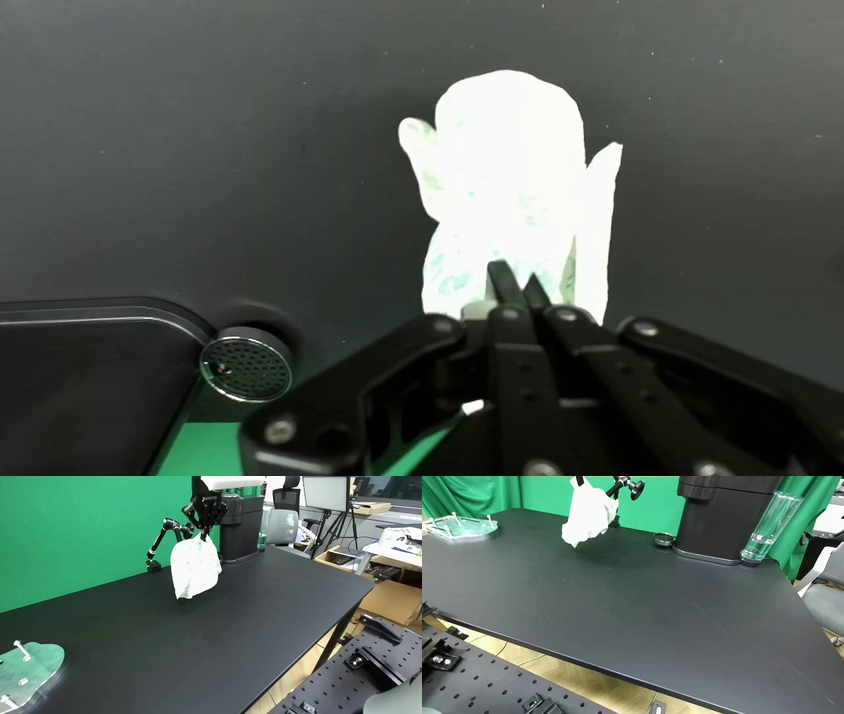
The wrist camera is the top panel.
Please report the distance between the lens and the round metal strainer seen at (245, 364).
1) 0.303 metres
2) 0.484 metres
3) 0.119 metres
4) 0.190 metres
2)
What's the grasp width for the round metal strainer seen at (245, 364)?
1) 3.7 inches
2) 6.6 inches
1)
